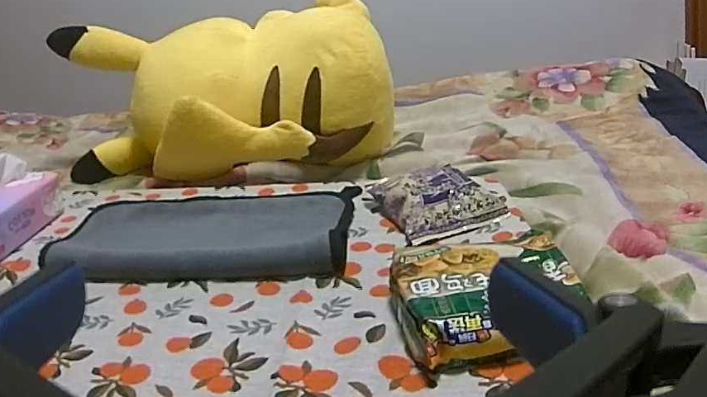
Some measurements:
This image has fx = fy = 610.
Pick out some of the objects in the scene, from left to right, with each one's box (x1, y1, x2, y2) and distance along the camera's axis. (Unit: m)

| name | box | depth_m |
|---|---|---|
| folded gray cloth | [41, 187, 360, 281] | 0.595 |
| purple snack bag | [368, 166, 510, 245] | 0.603 |
| green snack bag | [389, 229, 584, 372] | 0.414 |

